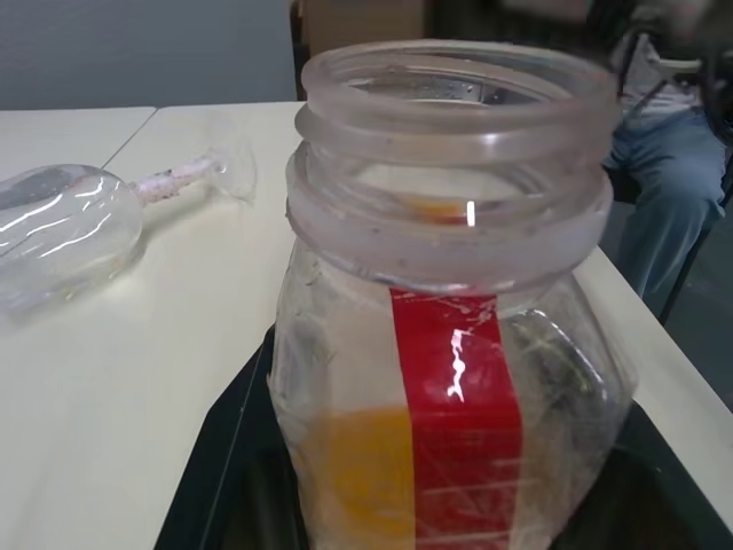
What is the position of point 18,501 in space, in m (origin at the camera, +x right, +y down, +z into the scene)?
(-0.135, 0.085, 0.170)

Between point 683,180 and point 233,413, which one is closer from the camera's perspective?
point 233,413

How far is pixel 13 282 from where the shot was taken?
0.773 feet

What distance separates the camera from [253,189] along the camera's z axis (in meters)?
0.352

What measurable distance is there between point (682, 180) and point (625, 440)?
3.380ft

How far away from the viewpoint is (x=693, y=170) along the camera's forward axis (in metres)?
0.889

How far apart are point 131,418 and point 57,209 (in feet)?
0.418

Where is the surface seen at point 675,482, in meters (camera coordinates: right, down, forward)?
(0.040, 0.027, 0.060)

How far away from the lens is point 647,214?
908 mm

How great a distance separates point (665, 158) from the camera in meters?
0.905

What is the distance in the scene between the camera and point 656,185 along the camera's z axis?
90.4 cm

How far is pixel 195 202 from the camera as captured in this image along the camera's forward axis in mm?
343

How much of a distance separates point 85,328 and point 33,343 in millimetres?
25

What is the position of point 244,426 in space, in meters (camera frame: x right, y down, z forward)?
(-0.018, 0.021, 0.063)

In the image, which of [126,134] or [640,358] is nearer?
[640,358]

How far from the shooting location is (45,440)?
19.0 cm

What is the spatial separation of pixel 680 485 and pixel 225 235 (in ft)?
0.954

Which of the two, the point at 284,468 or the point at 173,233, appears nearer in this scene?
the point at 284,468

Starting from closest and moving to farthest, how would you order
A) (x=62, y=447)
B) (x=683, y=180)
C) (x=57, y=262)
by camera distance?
(x=62, y=447), (x=57, y=262), (x=683, y=180)

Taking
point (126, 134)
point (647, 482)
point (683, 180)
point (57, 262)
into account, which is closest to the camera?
point (647, 482)

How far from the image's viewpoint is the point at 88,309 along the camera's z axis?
253 millimetres

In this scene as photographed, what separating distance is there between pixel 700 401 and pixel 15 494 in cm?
29.3

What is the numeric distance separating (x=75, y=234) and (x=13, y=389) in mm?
86
